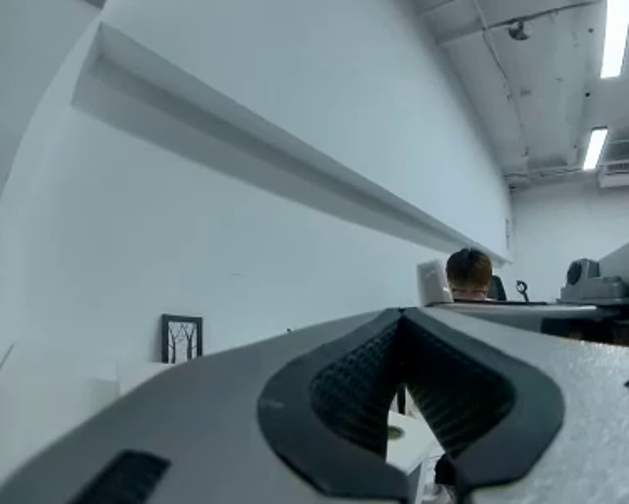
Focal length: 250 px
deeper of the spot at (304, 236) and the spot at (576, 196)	spot at (576, 196)
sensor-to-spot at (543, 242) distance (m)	3.53
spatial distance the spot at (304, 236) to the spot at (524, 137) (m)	3.89
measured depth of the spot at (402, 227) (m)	1.51
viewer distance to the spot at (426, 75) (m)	1.40
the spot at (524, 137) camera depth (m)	2.65
